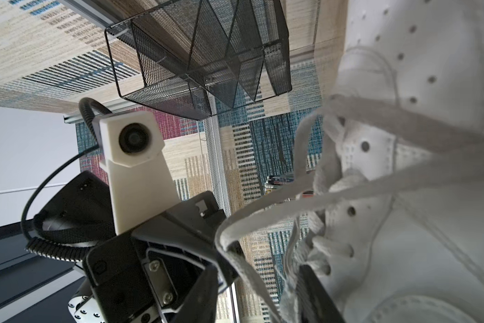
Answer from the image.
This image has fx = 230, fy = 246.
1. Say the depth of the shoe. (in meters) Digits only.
0.055
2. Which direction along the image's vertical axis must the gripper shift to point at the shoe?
up
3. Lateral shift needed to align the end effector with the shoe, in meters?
right: 0.048
